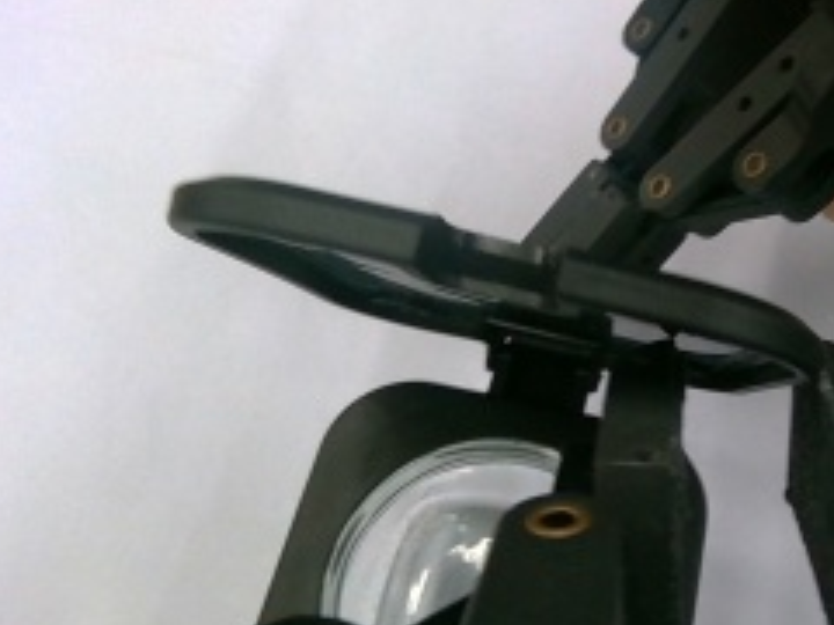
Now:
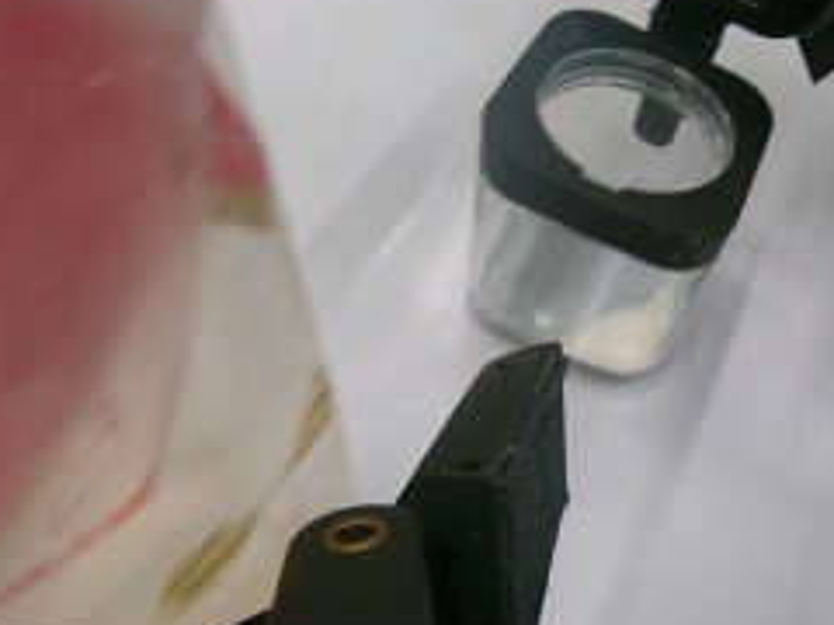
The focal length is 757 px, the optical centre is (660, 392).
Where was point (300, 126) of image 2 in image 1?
[86, 503]
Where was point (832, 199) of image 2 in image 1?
hidden
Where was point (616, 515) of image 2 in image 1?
out of view
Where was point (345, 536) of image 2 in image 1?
on the gripper
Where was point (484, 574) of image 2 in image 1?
on the gripper
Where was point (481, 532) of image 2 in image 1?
on the gripper
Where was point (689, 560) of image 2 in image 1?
out of view
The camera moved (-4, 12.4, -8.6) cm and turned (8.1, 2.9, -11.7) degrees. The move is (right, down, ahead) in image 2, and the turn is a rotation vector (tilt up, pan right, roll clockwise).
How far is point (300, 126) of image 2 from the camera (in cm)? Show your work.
Same point in image 1: (86, 503)
Lens distortion: small
With the camera's turn undone = (86, 503) rotated by (-8.1, -2.9, 11.7) degrees = (-12, 489)
Shift in y = 489 - 126 = 363 px
Pixels from centre = 489 - 392 = 97 px
Depth = (focal length × move down - pixels from centre × move ahead) / shift = (757 × 12.4 - 97 × (-8.6)) / 363 = (9386.8 - (-834.2)) / 363 = 10221 / 363 = 28.2 cm
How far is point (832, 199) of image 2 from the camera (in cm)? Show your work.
Same point in image 1: hidden, so can't triangulate
Depth ≈ 33.8 cm
